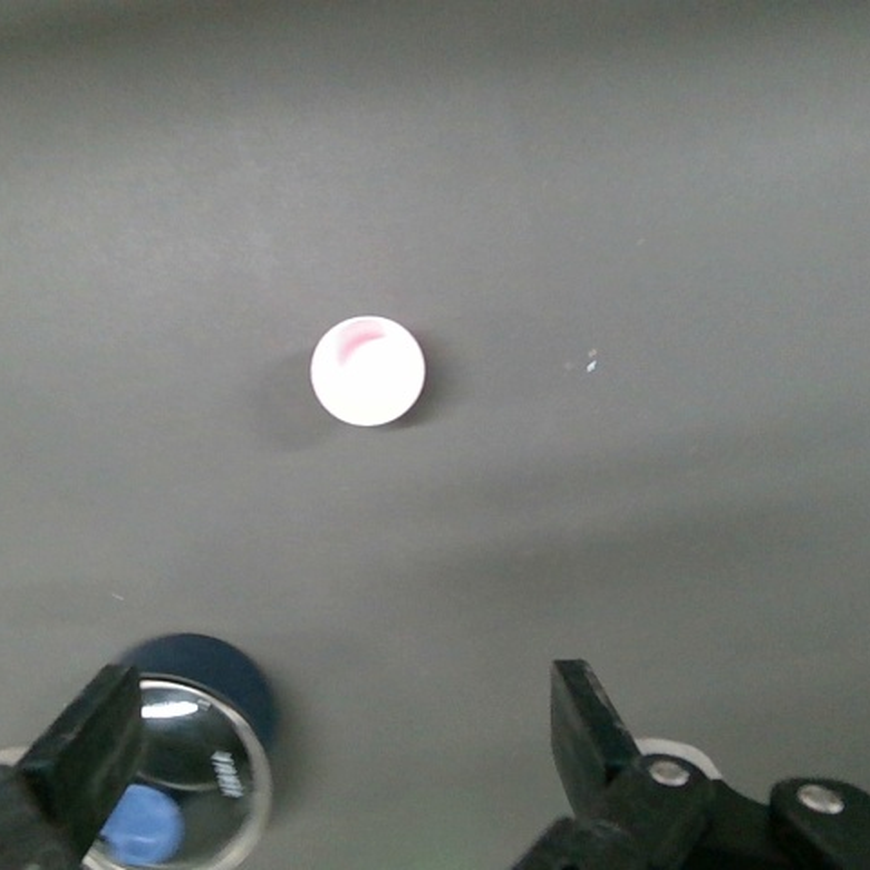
How long is a straight line from the fingertips to the pink cup (meters)? Leave out the unit.

0.382

